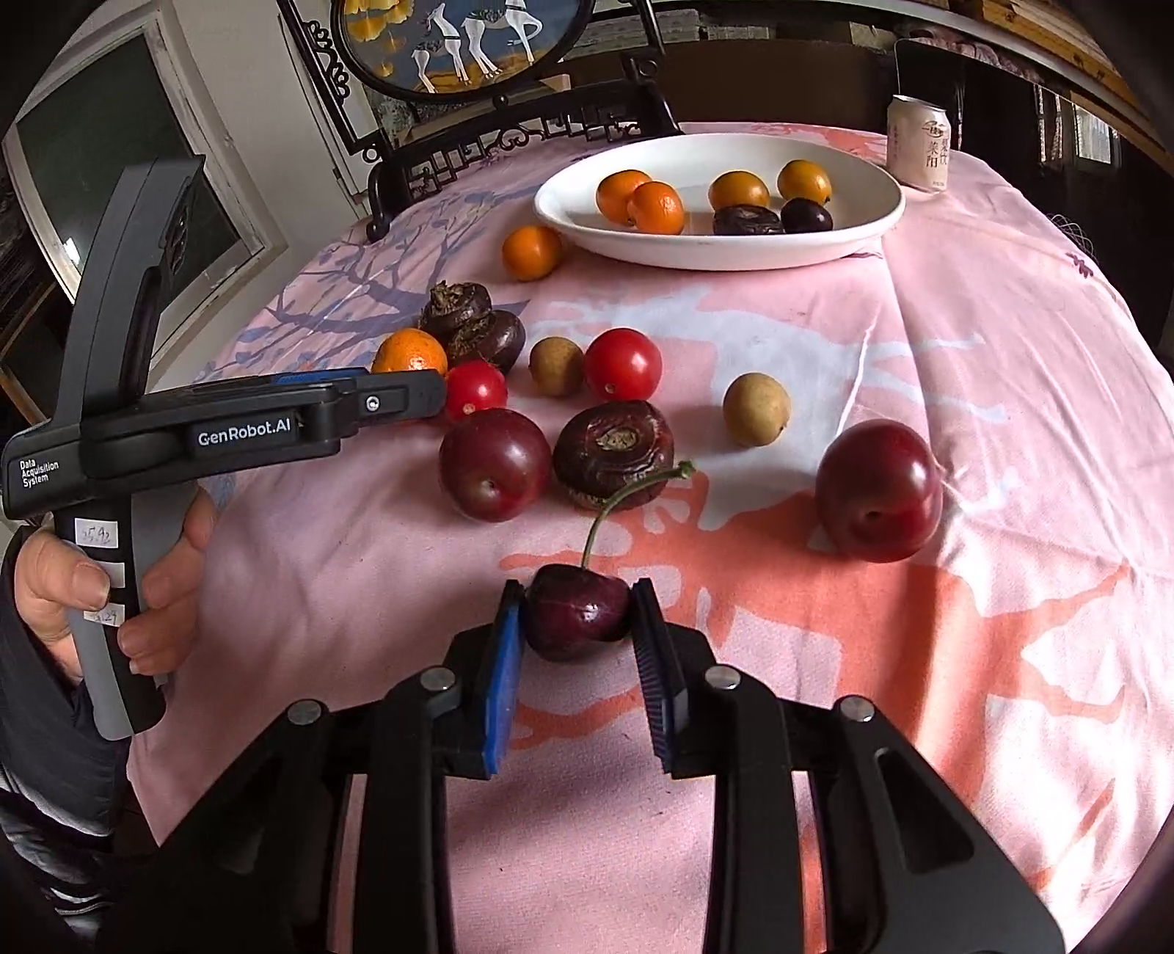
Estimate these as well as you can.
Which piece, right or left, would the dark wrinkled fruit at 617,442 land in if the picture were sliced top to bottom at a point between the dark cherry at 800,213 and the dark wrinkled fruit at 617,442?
left

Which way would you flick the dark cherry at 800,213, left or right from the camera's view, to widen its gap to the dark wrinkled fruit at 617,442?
right

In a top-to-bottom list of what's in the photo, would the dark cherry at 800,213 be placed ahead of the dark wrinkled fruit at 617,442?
yes

